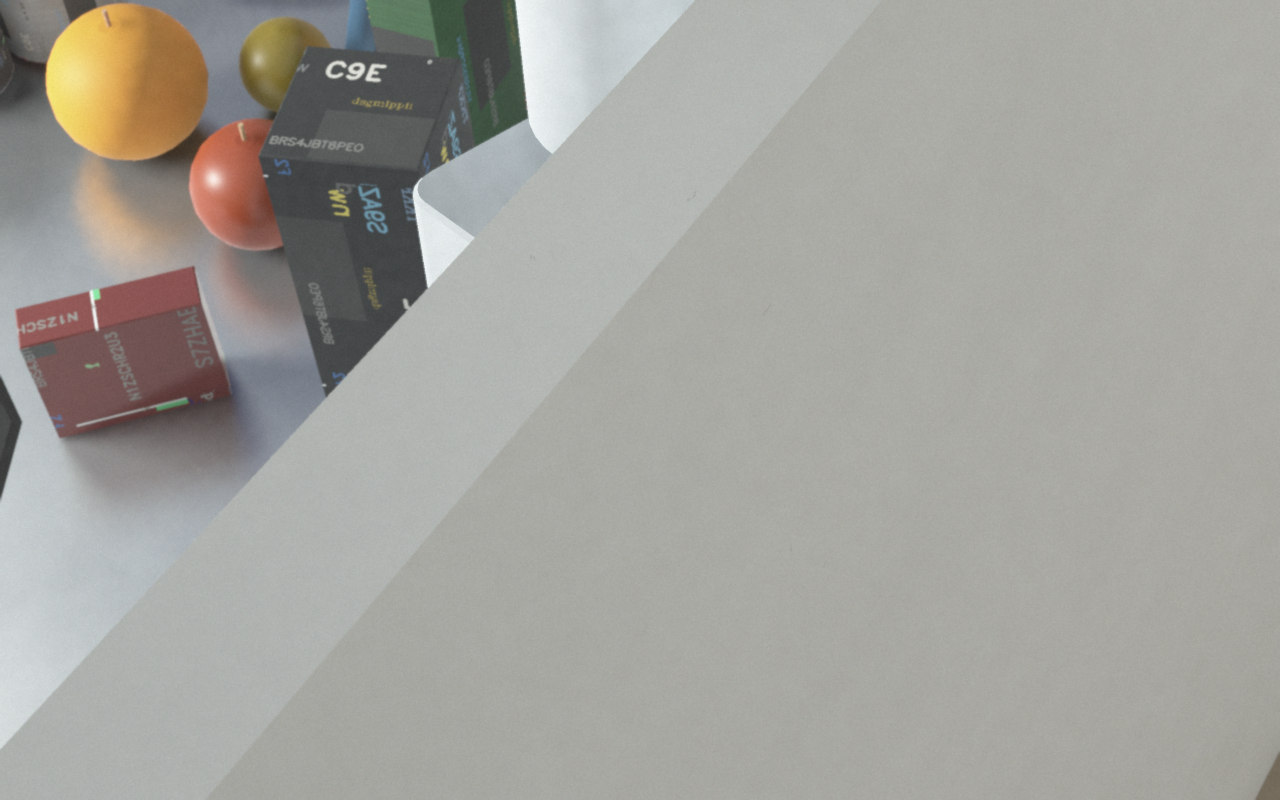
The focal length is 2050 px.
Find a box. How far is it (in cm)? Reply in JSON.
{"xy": [123, 351], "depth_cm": 95.9}
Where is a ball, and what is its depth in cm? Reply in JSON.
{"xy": [275, 57], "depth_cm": 109.1}
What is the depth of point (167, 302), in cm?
95.2
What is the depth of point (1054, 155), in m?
0.344
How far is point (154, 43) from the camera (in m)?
1.065
